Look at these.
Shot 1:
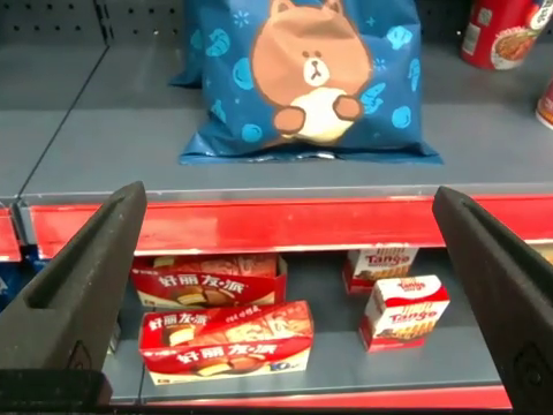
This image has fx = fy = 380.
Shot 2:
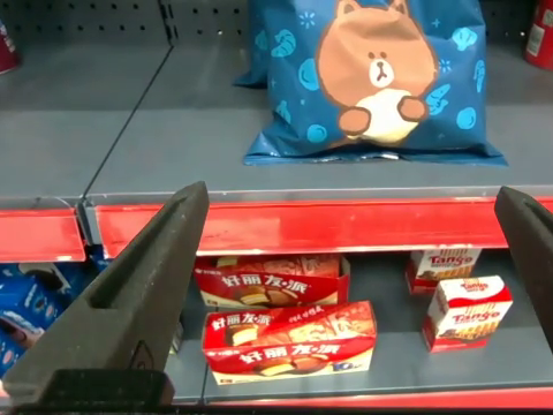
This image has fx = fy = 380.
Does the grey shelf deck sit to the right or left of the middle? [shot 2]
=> left
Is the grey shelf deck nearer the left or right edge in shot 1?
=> left
